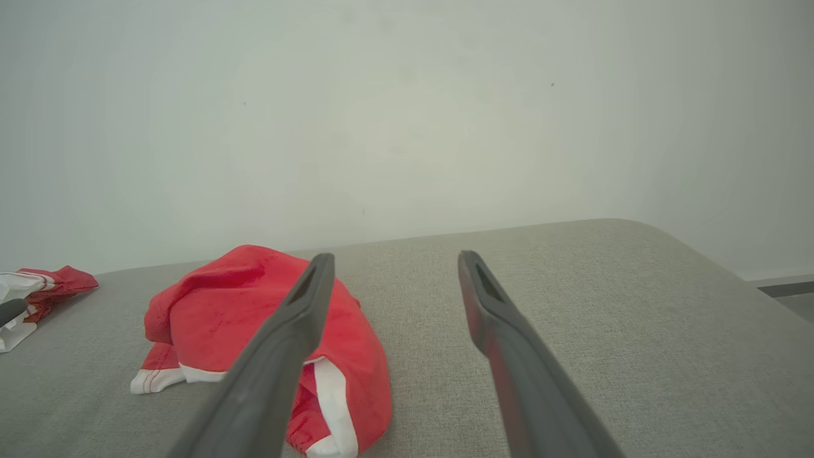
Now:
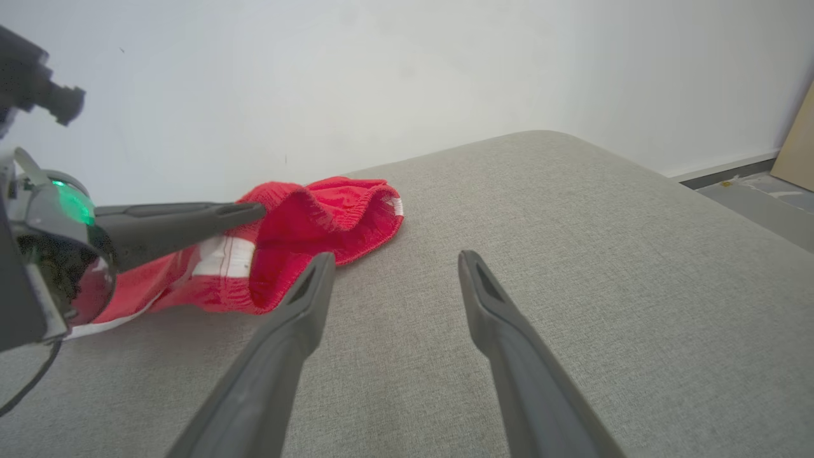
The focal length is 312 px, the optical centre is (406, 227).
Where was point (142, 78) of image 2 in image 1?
[256, 127]
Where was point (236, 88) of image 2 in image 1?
[334, 145]
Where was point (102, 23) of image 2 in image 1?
[233, 78]
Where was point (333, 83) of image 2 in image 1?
[420, 149]
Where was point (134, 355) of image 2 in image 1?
hidden
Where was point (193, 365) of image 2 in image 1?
hidden
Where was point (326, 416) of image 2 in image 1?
out of view
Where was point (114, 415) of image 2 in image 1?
out of view
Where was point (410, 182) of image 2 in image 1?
hidden
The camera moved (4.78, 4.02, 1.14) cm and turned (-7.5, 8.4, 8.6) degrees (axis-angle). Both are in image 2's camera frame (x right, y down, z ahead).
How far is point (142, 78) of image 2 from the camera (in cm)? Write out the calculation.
Same point in image 1: (256, 127)
Lens distortion: too large to triangulate
Depth ≈ 52.5 cm
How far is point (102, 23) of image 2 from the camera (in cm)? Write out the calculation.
Same point in image 1: (233, 78)
Lens distortion: too large to triangulate
Depth ≈ 47.5 cm
